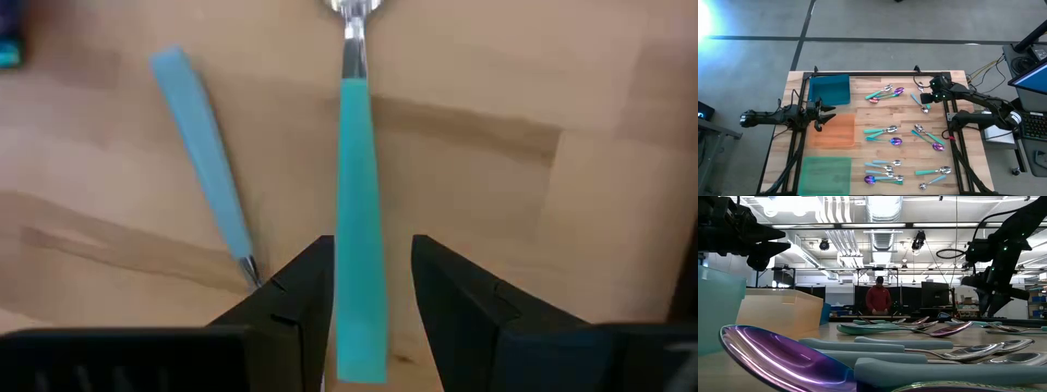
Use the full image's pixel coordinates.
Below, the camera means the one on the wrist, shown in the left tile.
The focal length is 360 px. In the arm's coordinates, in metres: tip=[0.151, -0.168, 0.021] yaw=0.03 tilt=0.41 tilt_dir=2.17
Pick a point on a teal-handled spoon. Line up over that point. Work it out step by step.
Teal-handled spoon: pixel (358, 207)
Where the gripper would land: (392, 242)
Gap right in the image ~ -0.013 m
Gap up in the image ~ 0.013 m
Image right, in the arm's axes = (cos(yaw), sin(yaw)) = (cos(0.03), sin(0.03)) = (1.000, 0.030)
Image up, in the arm's axes = (-sin(yaw), cos(yaw)) = (-0.030, 1.000)
Move = gap right * image right + gap up * image up = -0.013 * (1.000, 0.030) + 0.013 * (-0.030, 1.000) = (-0.013, 0.013) m
Goal = tip + move = (0.151, -0.168) + (-0.013, 0.013) = (0.138, -0.155) m
Distance to move = sqrt((-0.013)**2 + 0.013**2) = 0.018 m
Lined up already (within 0.02 m)? 0.018 < 0.02, so yes
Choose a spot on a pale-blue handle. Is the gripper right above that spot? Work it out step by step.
Pale-blue handle: pixel (207, 173)
Where the gripper would land: (392, 242)
Gap right in the image ~ -0.075 m
Gap up in the image ~ 0.026 m
Image right, in the arm's axes = (cos(yaw), sin(yaw)) = (cos(0.03), sin(0.03)) = (1.000, 0.030)
Image up, in the arm's axes = (-sin(yaw), cos(yaw)) = (-0.030, 1.000)
Move = gap right * image right + gap up * image up = -0.075 * (1.000, 0.030) + 0.026 * (-0.030, 1.000) = (-0.076, 0.024) m
Goal = tip + move = (0.151, -0.168) + (-0.076, 0.024) = (0.075, -0.144) m
Distance to move = sqrt((-0.076)**2 + 0.024**2) = 0.080 m
Lined up (within 0.02 m)? 0.080 >= 0.02, so no
